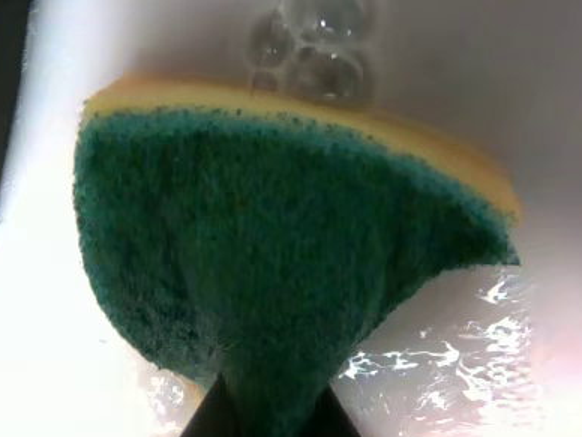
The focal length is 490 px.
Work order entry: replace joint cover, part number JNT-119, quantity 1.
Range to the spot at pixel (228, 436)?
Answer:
I'd say 6.8 cm.
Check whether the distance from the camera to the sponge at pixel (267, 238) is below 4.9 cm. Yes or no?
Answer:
No.
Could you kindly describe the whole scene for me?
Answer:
A sponge with a dark green scouring side and a yellowish side is pinched and curved at the bottom of the view, where dark gripper tips can be seen. Beneath it is a pale, shiny surface that looks wet, with a few clear bubbles near the top. A dark area is visible at the upper left edge.
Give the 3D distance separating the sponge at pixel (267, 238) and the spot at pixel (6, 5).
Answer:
About 5.5 cm.
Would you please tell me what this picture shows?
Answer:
It shows a close-up of a bent scouring sponge at the gripper's dark tips, over a wet, pale surface.
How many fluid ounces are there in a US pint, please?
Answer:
16 US fluid ounces
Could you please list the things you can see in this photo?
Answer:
I can see a green and yellow sponge, some bubbles, a wet white surface and the dark tips of a gripper.
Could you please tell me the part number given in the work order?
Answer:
The part number is JNT-119.
